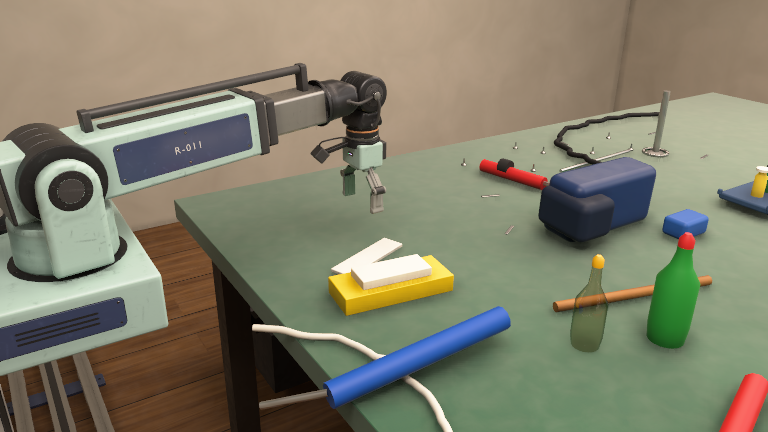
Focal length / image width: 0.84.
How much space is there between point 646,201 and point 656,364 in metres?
0.566

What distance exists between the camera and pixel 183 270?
289.7 centimetres

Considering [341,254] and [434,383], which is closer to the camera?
[434,383]

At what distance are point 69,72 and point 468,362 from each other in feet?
8.275

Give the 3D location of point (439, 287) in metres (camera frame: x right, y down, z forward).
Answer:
(0.104, 0.134, 1.218)

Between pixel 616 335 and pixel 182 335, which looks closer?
pixel 616 335

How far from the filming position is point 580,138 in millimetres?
2141

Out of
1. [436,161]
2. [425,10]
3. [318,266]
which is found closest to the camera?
[318,266]

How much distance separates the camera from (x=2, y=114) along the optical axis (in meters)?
2.768

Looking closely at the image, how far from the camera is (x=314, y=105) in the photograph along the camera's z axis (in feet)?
3.676

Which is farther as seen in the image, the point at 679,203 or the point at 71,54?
the point at 71,54

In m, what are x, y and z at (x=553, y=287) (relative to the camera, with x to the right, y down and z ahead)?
(0.328, 0.138, 1.251)

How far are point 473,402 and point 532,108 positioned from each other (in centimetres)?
379.9

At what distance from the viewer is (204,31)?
3.103 metres

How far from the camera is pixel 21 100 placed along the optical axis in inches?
109.76

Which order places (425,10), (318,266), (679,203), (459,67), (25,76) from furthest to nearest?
(459,67), (425,10), (25,76), (679,203), (318,266)

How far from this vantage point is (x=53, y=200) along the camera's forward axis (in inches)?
32.75

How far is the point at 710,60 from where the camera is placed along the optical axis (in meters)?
4.244

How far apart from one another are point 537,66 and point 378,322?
361.3 centimetres

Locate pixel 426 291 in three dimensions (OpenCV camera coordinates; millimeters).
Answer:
(79, 141, 1208)

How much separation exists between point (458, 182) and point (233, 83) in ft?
2.822

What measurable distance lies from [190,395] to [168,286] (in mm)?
757

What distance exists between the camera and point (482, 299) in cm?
120.8
